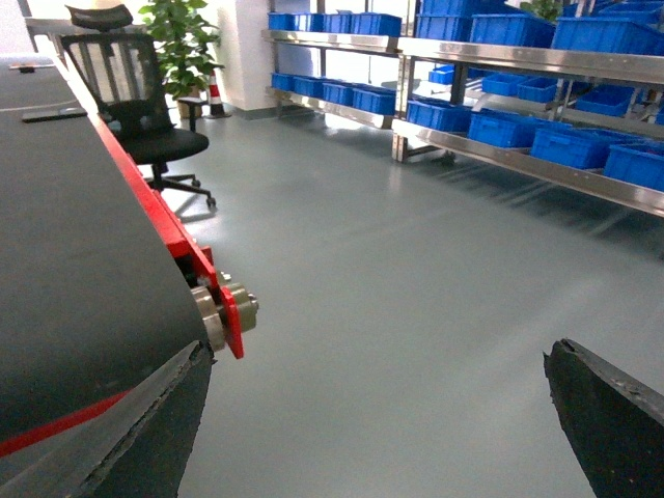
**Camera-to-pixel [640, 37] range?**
Around 196.3 cm.

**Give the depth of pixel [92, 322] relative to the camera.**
Around 44.5 cm.

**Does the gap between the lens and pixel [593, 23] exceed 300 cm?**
No.

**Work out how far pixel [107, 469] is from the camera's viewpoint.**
Around 6.3 cm.

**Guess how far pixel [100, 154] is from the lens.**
Around 95.1 cm.

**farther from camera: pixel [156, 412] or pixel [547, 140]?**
Pixel [547, 140].

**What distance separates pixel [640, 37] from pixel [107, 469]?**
Around 262.4 cm.

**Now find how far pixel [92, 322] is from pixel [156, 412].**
Around 43.8 cm.

